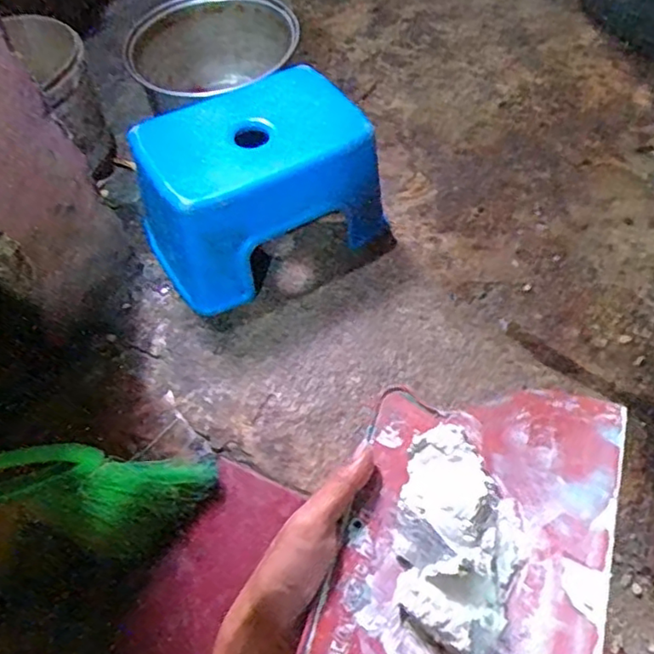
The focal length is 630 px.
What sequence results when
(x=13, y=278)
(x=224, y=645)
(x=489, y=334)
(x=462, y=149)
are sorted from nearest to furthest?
(x=224, y=645) → (x=13, y=278) → (x=489, y=334) → (x=462, y=149)

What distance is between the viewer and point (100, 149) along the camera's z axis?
918mm

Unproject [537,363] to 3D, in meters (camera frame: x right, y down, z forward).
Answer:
(0.238, 0.041, 0.710)

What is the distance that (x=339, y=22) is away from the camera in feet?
3.44

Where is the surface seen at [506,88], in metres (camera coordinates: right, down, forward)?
(0.270, -0.359, 0.940)

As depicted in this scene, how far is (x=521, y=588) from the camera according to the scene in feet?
1.07

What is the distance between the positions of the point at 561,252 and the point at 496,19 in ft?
1.64

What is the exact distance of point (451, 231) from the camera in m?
0.82

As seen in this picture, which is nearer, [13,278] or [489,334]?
[13,278]

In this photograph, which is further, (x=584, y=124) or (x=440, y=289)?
(x=584, y=124)

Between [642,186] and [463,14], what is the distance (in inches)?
18.02

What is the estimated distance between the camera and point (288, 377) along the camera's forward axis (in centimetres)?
69.8

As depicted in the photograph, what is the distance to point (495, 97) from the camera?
935 millimetres

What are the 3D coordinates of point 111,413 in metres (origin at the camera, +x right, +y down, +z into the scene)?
(-0.235, 0.094, 0.681)

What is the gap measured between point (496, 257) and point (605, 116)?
31.6 cm

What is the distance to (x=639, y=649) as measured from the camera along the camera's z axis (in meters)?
0.55

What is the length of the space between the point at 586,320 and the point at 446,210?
0.745 feet

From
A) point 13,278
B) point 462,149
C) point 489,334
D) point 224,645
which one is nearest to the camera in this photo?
point 224,645

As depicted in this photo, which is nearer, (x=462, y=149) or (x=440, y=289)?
(x=440, y=289)

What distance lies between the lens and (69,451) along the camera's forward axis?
549mm

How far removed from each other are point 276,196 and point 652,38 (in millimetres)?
707

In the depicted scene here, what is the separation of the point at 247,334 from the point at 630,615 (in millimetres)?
469

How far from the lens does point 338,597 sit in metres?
0.34
